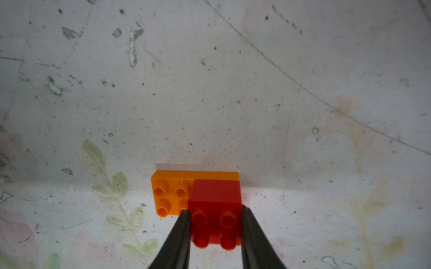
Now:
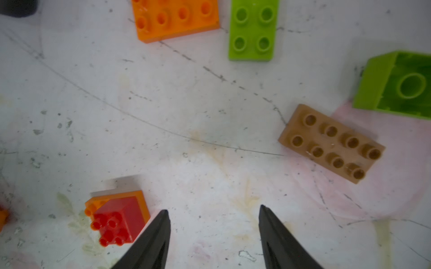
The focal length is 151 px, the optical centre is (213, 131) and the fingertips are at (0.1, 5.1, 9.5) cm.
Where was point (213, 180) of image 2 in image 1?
[337, 173]
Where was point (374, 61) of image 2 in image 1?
out of view
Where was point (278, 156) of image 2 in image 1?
out of view
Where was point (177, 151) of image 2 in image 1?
[305, 122]
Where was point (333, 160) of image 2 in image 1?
out of view
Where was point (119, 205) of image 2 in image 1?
[215, 193]
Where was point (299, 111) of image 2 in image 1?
out of view
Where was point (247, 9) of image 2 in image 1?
out of view
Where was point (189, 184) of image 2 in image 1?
[300, 171]
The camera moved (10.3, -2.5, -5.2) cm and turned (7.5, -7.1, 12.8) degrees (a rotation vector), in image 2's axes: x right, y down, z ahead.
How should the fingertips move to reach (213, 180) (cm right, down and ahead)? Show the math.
Same point in image 1: (337, 173)
Lens distortion: small
Without the rotation = (337, 173) rotated by (-7.5, 7.1, -12.8) degrees = (388, 166)
Parallax in x = 388 - 213 = 175 px
Pixels from centre = 388 - 213 = 175 px
Depth = (focal length * move right - pixels from centre * move ahead) / parallax = (151 * 10.3 - 175 * (-5.2)) / 175 = (1555.3 - (-910)) / 175 = 2465.3 / 175 = 14.1 cm
Right of the camera ≈ 0.0 cm
Down from the camera ≈ 4.3 cm
From the fingertips = (right, down, depth) - fingertips = (0.0, 4.3, 14.1) - (0.1, 5.1, 9.5) = (-0.1, -0.8, 4.6) cm
Between the fingers? no
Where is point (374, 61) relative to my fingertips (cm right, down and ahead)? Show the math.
Same point in image 1: out of view, so can't triangulate
Estimated depth ≈ 9.6 cm
Right of the camera ≈ 10.3 cm
Down from the camera ≈ -4.2 cm
From the fingertips = (right, down, depth) - fingertips = (10.3, -4.2, 9.6) - (0.1, 5.1, 9.5) = (10.2, -9.3, 0.1) cm
Between the fingers? no
